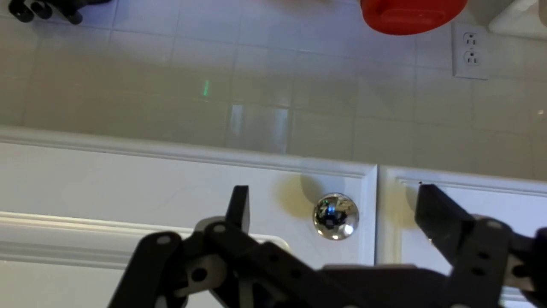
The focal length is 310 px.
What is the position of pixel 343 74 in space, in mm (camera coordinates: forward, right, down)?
(602, 132, -156)

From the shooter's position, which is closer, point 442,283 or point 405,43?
point 442,283

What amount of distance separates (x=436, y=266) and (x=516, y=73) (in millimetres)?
599

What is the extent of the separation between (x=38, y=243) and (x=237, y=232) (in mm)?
185

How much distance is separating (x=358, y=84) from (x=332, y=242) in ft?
1.446

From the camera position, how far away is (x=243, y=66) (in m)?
0.587

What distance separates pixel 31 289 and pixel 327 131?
0.471 meters

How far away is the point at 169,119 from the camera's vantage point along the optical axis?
1.835ft

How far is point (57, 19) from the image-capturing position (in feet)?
1.887

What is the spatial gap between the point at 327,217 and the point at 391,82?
1.541 ft

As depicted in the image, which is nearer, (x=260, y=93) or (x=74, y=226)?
(x=74, y=226)

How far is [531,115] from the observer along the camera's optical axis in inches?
24.38

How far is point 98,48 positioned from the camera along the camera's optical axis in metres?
0.571

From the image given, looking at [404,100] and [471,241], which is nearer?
[471,241]

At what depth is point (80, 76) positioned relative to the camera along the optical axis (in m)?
0.561

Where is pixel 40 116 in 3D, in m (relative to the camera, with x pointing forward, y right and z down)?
(0.545, -0.407, -0.068)

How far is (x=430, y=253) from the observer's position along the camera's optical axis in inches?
9.14

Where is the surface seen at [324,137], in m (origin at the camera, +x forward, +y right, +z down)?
(0.578, 0.091, -0.034)

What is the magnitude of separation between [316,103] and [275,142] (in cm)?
10.8

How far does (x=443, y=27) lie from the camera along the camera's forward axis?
0.639m

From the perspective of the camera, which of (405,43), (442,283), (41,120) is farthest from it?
(405,43)

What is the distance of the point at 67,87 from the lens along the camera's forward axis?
1.825 feet

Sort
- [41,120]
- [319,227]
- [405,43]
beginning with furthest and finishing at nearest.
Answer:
[405,43] → [41,120] → [319,227]
